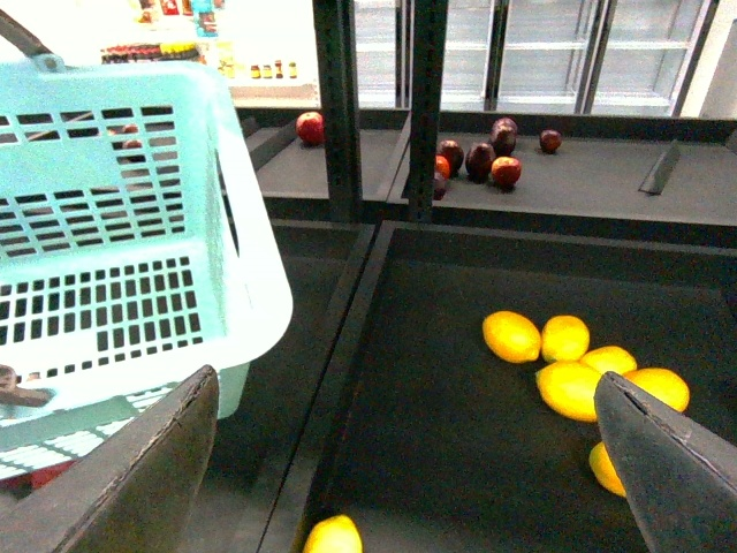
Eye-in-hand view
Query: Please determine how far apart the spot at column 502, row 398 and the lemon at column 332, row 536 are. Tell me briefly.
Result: Best guess: 28.9cm.
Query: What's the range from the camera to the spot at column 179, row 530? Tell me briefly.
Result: Its depth is about 8.3cm.
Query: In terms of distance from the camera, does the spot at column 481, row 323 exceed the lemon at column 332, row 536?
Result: yes
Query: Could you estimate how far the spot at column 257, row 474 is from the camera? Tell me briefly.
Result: I'd estimate 46.3cm.
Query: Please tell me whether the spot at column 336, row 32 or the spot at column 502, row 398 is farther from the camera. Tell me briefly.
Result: The spot at column 336, row 32 is the more distant one.
